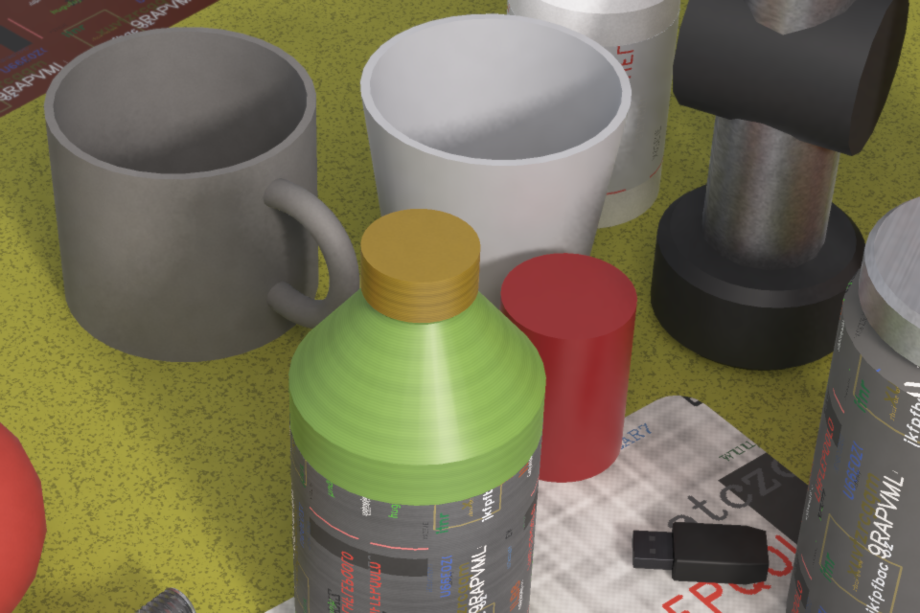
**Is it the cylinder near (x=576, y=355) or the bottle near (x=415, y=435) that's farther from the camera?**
the cylinder

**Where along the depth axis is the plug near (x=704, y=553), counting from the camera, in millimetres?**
643 millimeters

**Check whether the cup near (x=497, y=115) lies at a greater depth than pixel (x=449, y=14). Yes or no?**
no

